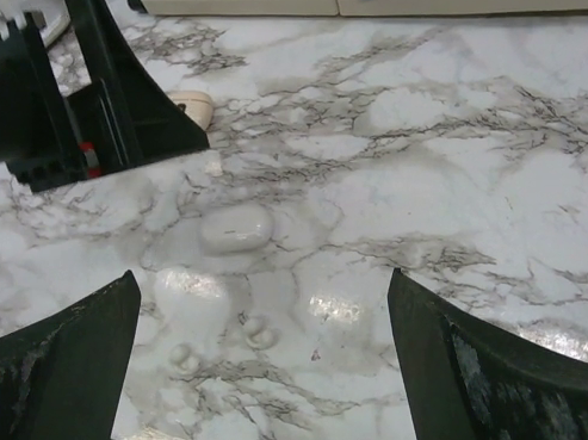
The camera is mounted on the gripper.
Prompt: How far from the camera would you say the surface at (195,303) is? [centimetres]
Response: Its depth is about 40.9 centimetres.

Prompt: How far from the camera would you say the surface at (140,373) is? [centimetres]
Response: Its depth is about 39.9 centimetres.

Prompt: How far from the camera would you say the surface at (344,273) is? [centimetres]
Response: Its depth is about 38.3 centimetres.

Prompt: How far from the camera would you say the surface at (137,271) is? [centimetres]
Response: Its depth is about 43.6 centimetres.

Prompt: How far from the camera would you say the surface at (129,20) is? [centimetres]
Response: Its depth is about 56.0 centimetres.

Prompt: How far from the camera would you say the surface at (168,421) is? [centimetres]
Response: Its depth is about 37.8 centimetres.

